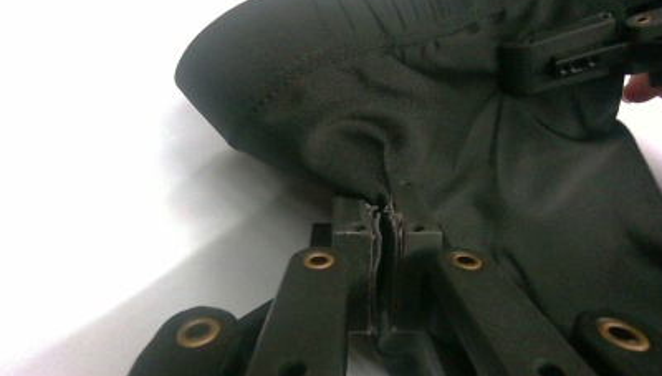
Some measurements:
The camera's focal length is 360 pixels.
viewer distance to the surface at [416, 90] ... 144 millimetres
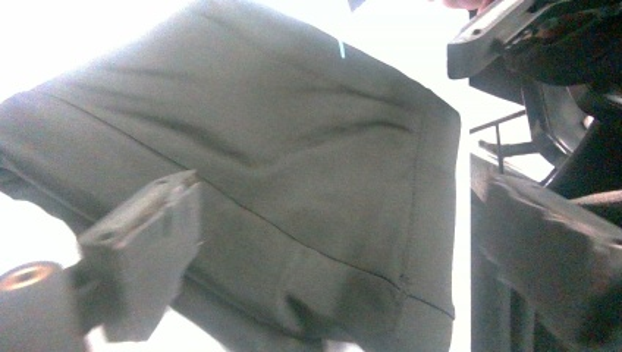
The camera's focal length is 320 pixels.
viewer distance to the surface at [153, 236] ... 65 millimetres
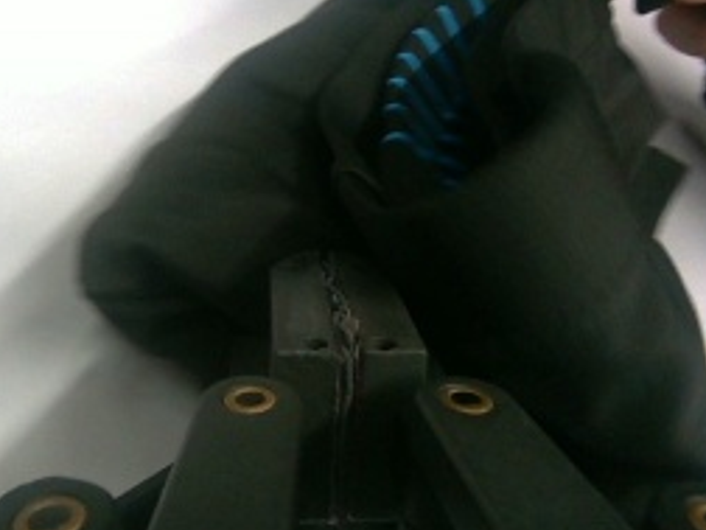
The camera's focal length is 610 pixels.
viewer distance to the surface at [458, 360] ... 109 millimetres
